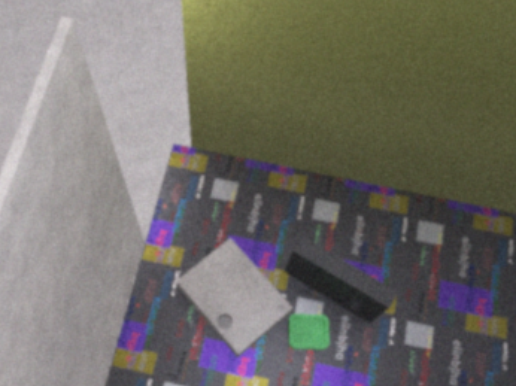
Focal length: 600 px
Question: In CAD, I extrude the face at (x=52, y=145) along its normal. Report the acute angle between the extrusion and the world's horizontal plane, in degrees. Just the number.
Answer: 0

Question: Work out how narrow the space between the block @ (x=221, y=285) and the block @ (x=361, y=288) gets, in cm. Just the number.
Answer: 5

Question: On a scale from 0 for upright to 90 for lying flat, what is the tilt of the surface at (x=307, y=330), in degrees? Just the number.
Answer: 90

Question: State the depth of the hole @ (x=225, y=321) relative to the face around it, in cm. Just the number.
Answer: 2

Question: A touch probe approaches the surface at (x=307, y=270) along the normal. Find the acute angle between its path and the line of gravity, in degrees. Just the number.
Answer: 90

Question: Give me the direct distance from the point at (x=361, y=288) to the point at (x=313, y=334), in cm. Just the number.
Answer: 16

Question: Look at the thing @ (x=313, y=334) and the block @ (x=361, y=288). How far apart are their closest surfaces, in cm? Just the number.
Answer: 4

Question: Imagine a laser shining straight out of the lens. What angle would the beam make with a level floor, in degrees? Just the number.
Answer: 66

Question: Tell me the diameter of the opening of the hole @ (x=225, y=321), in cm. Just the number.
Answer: 3

